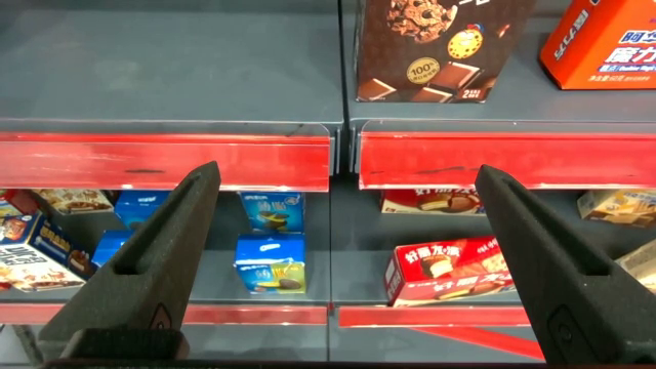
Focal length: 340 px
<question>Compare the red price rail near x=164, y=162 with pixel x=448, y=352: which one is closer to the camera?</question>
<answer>The red price rail near x=164, y=162</answer>
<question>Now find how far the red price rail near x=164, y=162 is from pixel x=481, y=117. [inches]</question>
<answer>8.4 inches</answer>
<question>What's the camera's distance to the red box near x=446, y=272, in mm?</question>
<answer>480 millimeters</answer>
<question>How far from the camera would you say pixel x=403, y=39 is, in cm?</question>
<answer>19.0 centimeters</answer>
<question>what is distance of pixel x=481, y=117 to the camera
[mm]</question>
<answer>220 millimeters</answer>
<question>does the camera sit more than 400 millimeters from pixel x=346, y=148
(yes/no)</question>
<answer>No</answer>
